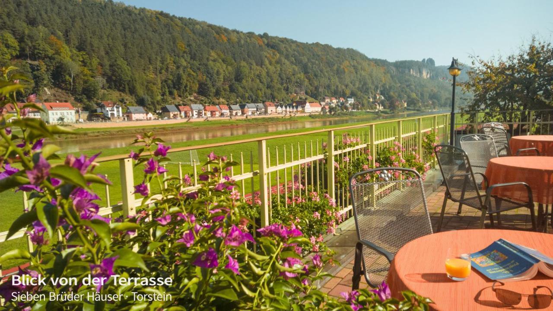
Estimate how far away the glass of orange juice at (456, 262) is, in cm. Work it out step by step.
Edges: (456, 251), (456, 281)
Actual size ~ 11.6 cm
Size in the image = 281 - 251 = 30 px
Focal length ~ 330 px
Distance from the camera = focal length * actual size / size in the image = 330 * 11.6 / 30 = 127.6 cm
